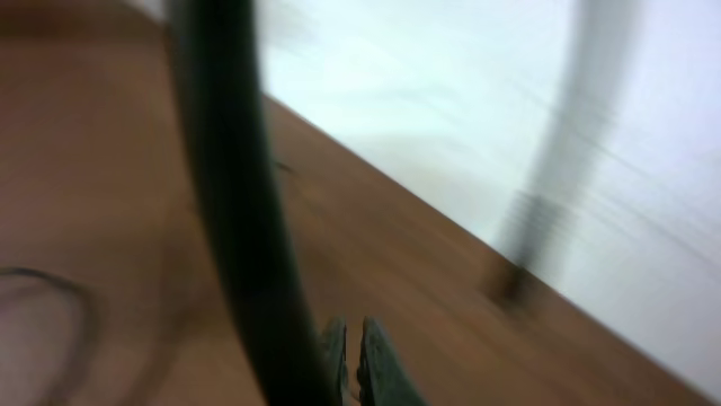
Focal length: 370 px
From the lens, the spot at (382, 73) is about 17.2 inches away.
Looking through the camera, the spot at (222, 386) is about 12.1 inches away.
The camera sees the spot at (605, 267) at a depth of 14.3 inches.
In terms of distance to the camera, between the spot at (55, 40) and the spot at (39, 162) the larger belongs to the spot at (55, 40).
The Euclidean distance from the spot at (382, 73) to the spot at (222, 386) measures 14.3 inches.
